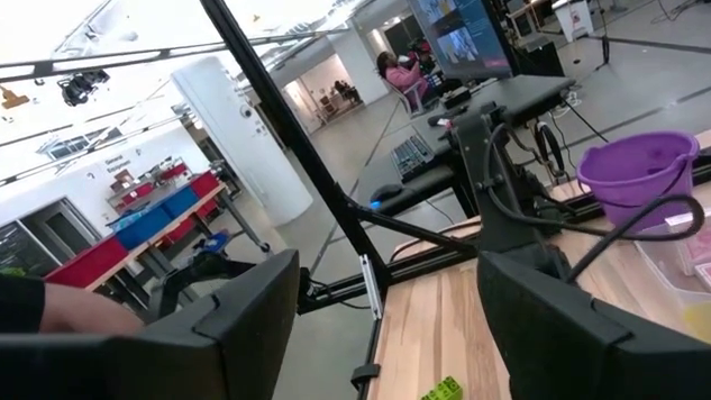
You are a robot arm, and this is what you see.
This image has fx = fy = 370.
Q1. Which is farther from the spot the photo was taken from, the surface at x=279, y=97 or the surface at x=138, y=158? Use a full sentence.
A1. Comparing how far the surface at x=279, y=97 and the surface at x=138, y=158 are from the camera, the farther is the surface at x=138, y=158.

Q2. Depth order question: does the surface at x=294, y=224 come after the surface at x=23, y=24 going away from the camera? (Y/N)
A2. Y

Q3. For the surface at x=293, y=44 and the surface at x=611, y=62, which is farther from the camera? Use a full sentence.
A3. Comparing how far the surface at x=293, y=44 and the surface at x=611, y=62 are from the camera, the farther is the surface at x=293, y=44.

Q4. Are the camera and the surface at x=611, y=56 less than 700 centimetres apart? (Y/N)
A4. Y

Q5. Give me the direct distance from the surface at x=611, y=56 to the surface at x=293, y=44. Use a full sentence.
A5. From the surface at x=611, y=56 to the surface at x=293, y=44 it is 426 centimetres.

